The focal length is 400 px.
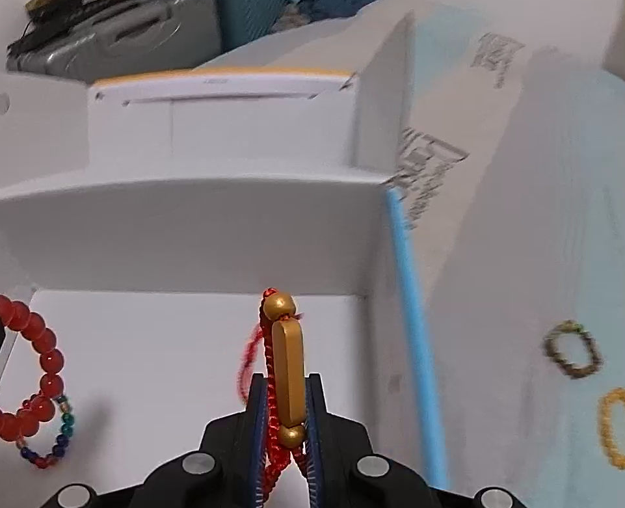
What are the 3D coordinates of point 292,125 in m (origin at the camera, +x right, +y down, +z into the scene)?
(-0.023, -0.154, 0.461)

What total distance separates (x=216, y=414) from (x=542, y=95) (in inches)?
32.05

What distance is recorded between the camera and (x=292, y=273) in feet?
1.034

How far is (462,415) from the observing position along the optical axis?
264 mm

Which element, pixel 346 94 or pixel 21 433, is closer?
pixel 21 433

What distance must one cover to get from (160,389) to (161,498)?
24.1cm

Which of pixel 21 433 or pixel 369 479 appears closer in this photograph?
pixel 369 479

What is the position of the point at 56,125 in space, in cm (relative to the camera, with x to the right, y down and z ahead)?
(-28.6, -15.3, 37.3)

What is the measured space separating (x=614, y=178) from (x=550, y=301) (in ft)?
1.158

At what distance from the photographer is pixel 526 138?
55.9cm

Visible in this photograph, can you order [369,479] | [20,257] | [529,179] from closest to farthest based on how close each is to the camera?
[369,479], [20,257], [529,179]

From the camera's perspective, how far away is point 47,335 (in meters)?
0.154

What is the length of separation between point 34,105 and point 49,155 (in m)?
0.061

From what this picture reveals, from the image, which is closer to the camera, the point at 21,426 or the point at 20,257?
the point at 21,426

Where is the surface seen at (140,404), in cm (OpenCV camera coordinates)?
(-12.8, 11.2, 26.5)

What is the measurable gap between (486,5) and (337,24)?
441mm

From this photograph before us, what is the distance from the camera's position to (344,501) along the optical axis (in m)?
0.065

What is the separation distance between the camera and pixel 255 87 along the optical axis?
446 mm

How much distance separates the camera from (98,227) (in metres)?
0.276

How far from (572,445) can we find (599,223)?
318mm

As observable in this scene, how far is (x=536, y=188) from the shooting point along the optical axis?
46.6 cm

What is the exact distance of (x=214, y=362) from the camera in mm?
292

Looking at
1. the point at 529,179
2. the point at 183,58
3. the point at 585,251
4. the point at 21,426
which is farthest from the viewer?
the point at 183,58
